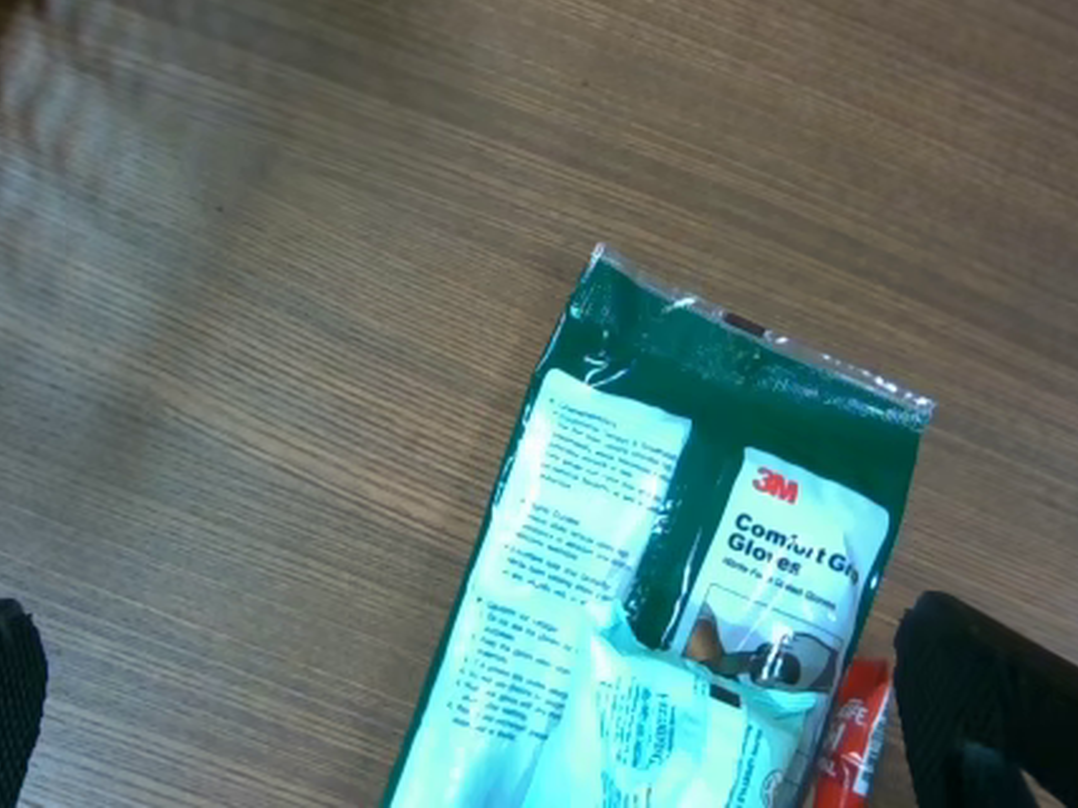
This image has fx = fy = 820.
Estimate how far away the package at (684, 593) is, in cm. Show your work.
Physical size ≈ 12.7 cm
Edges: (486, 523), (850, 652)
Size in the image = √((850 − 486)² + (652 − 523)²) = 386 px
Depth = focal length × physical size / size in the image = 820 × 12.7 / 386 = 27.0 cm
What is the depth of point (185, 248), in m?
0.284
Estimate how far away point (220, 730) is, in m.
0.258
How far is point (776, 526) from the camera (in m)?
0.269
